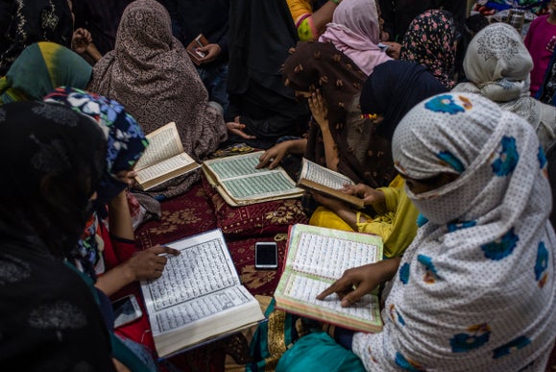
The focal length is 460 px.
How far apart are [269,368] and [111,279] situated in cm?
58

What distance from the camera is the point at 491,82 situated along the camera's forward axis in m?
2.11

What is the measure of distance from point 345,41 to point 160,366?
6.55 ft

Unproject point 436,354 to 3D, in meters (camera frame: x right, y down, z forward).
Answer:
(0.36, 0.39, 1.05)

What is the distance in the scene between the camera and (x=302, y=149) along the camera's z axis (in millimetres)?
2601

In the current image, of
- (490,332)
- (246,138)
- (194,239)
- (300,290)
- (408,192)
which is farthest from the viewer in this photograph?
(246,138)

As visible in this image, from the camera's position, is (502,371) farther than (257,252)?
No

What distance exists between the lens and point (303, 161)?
6.98 feet

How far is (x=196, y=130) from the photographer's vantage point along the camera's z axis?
280cm

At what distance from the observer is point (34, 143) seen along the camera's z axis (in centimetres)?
84

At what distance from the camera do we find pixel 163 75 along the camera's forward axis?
2.63 metres

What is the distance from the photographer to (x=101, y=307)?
1235mm

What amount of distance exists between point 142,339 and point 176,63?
1.73 meters

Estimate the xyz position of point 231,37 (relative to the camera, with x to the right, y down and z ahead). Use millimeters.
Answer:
(-303, -978, 3069)

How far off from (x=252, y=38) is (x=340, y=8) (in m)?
0.60

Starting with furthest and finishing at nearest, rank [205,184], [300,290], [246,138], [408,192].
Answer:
[246,138]
[205,184]
[300,290]
[408,192]

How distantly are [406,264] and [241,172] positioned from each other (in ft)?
4.70

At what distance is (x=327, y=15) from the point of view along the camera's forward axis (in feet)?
10.7

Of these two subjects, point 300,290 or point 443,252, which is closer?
point 443,252

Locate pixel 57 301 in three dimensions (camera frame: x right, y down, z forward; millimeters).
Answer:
(-357, 186, 748)

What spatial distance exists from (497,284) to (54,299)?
0.85 metres

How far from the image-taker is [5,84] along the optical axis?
209 cm

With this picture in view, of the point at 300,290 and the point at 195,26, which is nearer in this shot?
the point at 300,290
